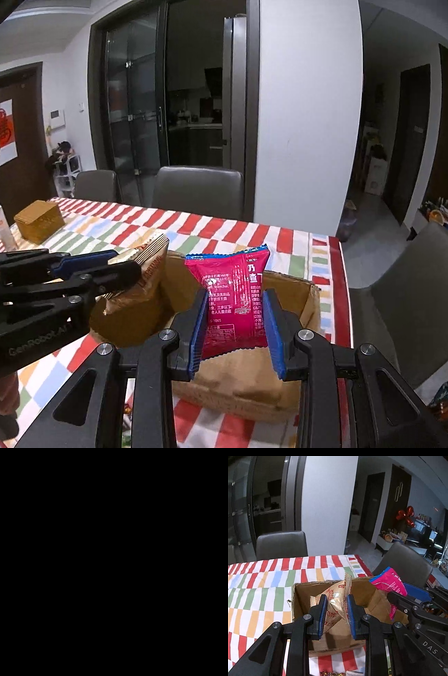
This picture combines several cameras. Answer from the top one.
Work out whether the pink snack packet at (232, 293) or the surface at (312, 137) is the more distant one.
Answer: the surface at (312, 137)
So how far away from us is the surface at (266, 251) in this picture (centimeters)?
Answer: 13.3 centimeters
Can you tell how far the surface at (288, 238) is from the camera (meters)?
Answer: 0.554 meters
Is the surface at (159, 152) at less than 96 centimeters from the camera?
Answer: no
